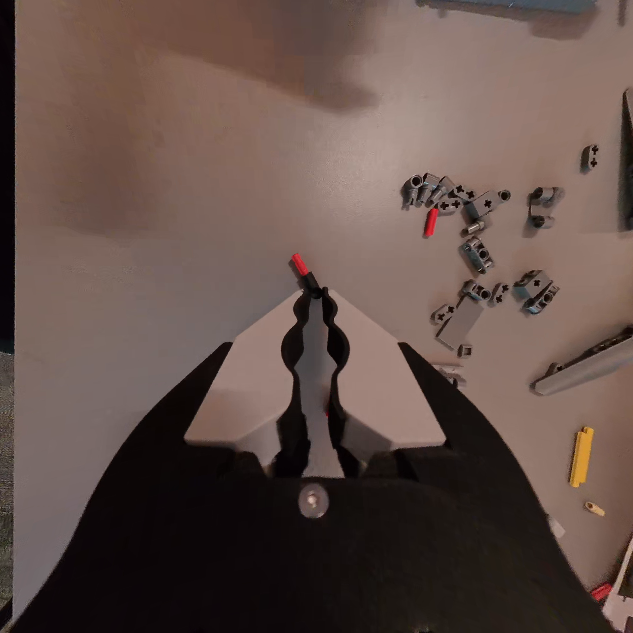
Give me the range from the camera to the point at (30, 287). 14.0 centimetres
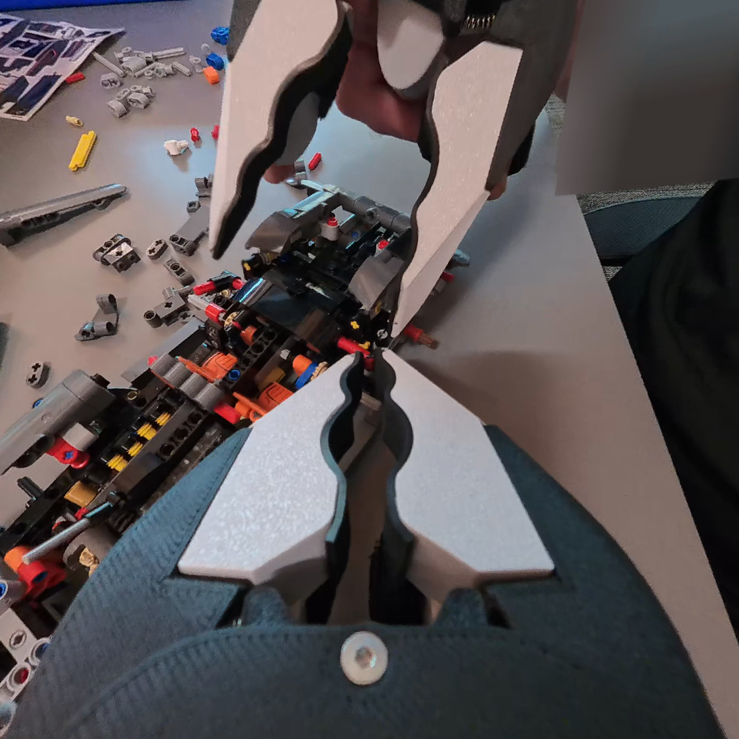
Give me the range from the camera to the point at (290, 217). 19.2 centimetres
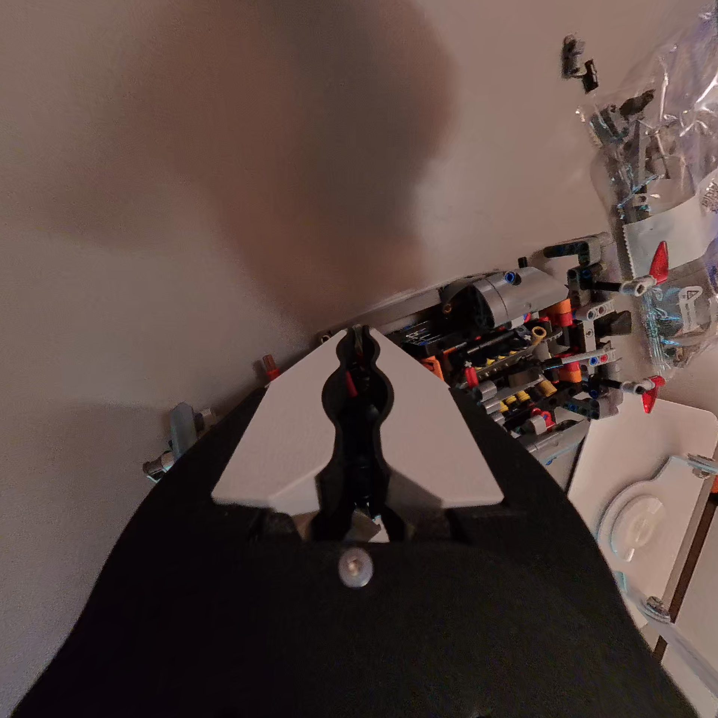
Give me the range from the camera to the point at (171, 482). 6.6 centimetres
